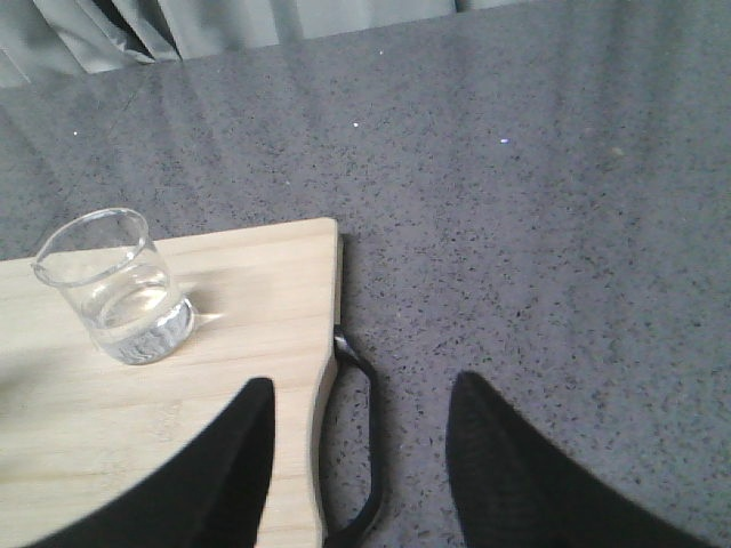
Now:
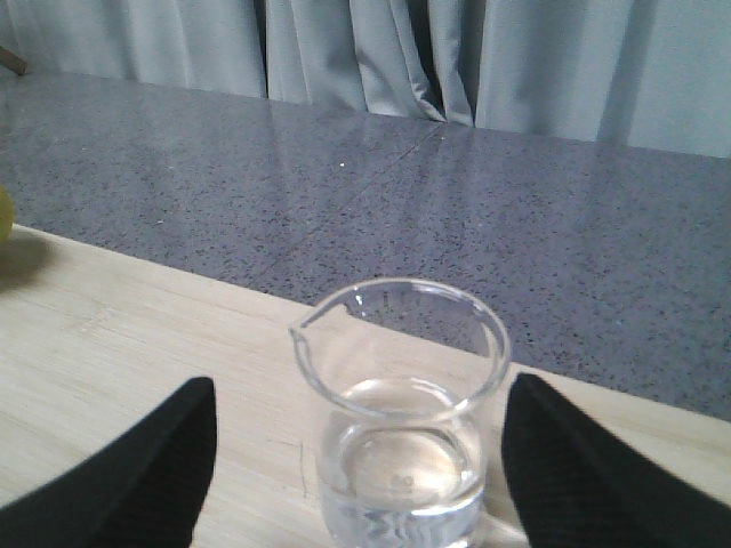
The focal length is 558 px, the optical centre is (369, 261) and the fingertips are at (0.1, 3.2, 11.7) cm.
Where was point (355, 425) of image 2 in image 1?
[105, 306]
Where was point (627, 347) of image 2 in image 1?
[292, 196]
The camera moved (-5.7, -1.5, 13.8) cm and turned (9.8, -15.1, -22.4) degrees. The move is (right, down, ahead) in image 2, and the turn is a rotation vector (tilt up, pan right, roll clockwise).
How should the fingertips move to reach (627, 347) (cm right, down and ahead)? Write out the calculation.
In image 1: (292, 196)
Lens distortion: small
Corrected for the turn = (292, 196) rotated by (-9.8, 15.1, 22.4) degrees = (449, 294)
Shift in x = 449 − 627 = -178 px
Pixels from centre = 449 − 369 = 80 px
Depth = (focal length × move right − pixels from centre × move ahead) ÷ shift = (558 × (-5.7) − 80 × 13.8) ÷ (-178) = (-3180.6 − 1104) ÷ (-178) = -4284.6 ÷ (-178) = 24.1 cm
Right of the camera = (x − centre x) × depth ÷ focal length = (627 − 369) × 24.1 ÷ 558 = 11.1 cm
Down from the camera = (y − centre y) × depth ÷ focal length = (347 − 261) × 24.1 ÷ 558 = 3.7 cm
From the fingertips = (right, down, depth) − fingertips = (11.1, 3.7, 24.1) − (0.1, 3.2, 11.7) = (11.0, 0.5, 12.4) cm
If I closed now, would that point be between the fingertips? no
